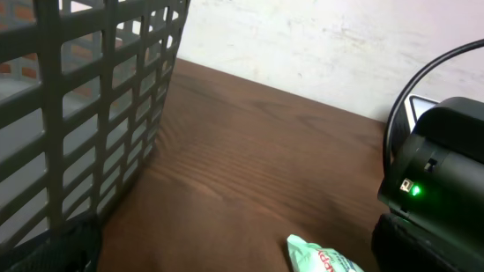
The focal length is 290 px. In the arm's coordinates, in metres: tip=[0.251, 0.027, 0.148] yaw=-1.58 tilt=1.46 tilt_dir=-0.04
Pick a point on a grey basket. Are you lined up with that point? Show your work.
Grey basket: at (66, 33)
Going straight down, the gripper lands: below the image
Error right in the image ≈ -0.072 m
Error up in the image ≈ 0.043 m
Image right, in the arm's axes = (cos(yaw), sin(yaw)) = (cos(-1.58), sin(-1.58)) = (-0.009, -1.000)
Image up, in the arm's axes = (-sin(yaw), cos(yaw)) = (1.000, -0.009)
Move = error right · image right + error up · image up = -0.072 · (-0.009, -1.000) + 0.043 · (1.000, -0.009) = (0.044, 0.072) m
Target = tip + move = (0.251, 0.027) + (0.044, 0.072) = (0.295, 0.099) m
Distance to move = √(0.044² + 0.072²) = 0.084 m
Lined up (within 0.02 m)? 0.084 ≥ 0.02, so no
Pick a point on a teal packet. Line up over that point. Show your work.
Teal packet: at (323, 268)
Going straight down, the gripper lands: below the image
Error right in the image ≈ 0.108 m
Error up in the image ≈ 0.074 m
Image right, in the arm's axes = (cos(yaw), sin(yaw)) = (cos(-1.58), sin(-1.58)) = (-0.009, -1.000)
Image up, in the arm's axes = (-sin(yaw), cos(yaw)) = (1.000, -0.009)
Move = error right · image right + error up · image up = 0.108 · (-0.009, -1.000) + 0.074 · (1.000, -0.009) = (0.073, -0.109) m
Target = tip + move = (0.251, 0.027) + (0.073, -0.109) = (0.324, -0.082) m
Distance to move = √(0.073² + (-0.109)²) = 0.131 m
Lined up already (within 0.02 m)? 0.131 ≥ 0.02, so no
